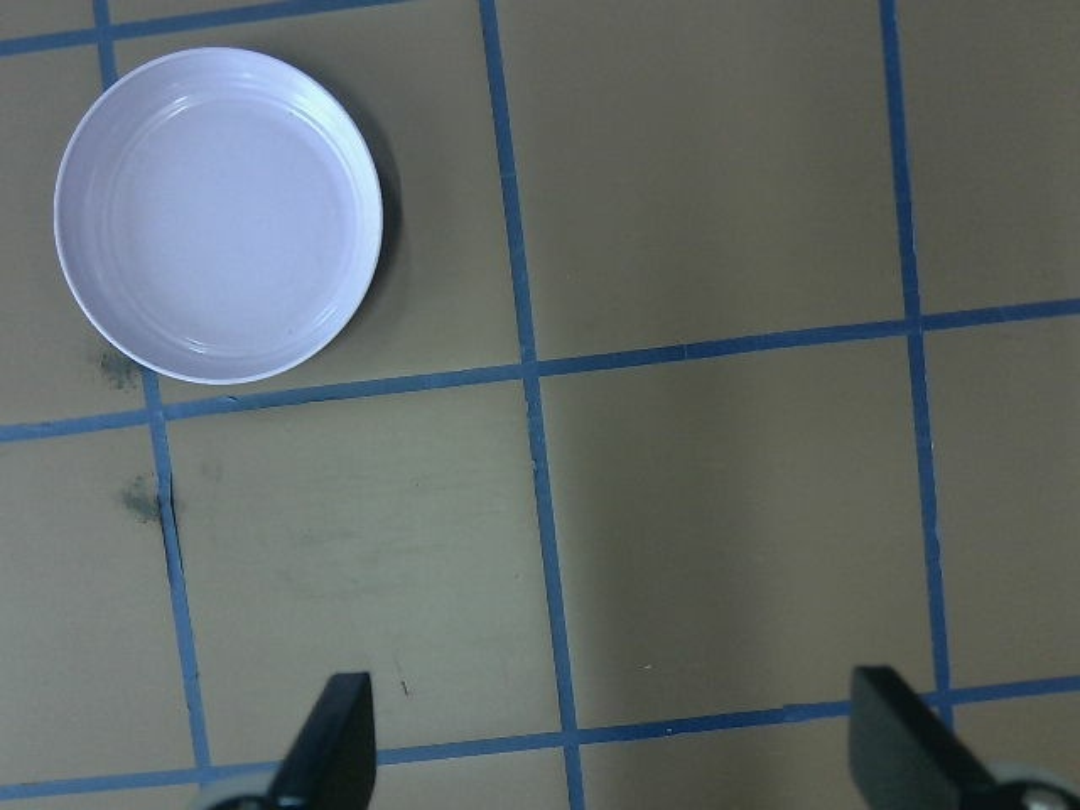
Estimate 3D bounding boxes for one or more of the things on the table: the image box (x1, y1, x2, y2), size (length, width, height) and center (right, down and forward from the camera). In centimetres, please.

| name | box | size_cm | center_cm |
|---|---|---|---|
| white plate | [54, 47, 381, 383] | [19.2, 18.9, 2.2] | [-19.3, -11.3, 47.7] |

